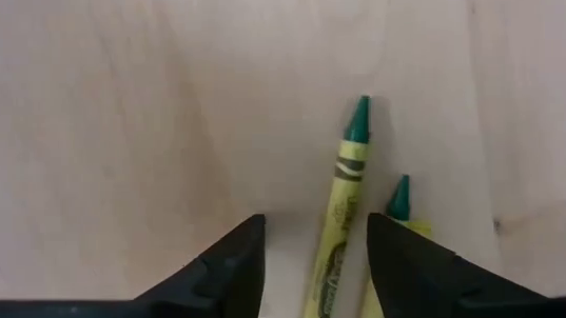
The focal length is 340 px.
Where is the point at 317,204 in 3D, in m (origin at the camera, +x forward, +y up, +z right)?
(0.111, -0.015, 0.011)

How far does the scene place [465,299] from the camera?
57 mm

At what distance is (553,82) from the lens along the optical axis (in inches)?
4.60

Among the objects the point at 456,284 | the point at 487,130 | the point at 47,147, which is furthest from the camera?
the point at 487,130

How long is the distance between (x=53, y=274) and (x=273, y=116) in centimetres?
8.1

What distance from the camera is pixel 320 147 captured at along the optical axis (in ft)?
0.353

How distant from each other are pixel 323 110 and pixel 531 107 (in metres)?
0.075

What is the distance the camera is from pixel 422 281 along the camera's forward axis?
6.9 cm

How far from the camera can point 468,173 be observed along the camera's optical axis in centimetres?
11.8

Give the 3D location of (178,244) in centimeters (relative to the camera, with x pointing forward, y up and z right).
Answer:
(10.6, -2.7, -3.2)

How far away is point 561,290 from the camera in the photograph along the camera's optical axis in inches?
5.31

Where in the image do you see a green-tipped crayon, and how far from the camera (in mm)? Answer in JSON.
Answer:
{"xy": [340, 207], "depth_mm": 106}

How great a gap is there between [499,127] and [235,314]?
10.7 centimetres

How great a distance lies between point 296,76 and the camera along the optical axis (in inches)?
4.03

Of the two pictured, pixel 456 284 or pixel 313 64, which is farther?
pixel 313 64

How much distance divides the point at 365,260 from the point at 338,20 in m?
0.078

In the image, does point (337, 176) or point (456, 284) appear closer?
point (456, 284)

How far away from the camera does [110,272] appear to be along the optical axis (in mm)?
104
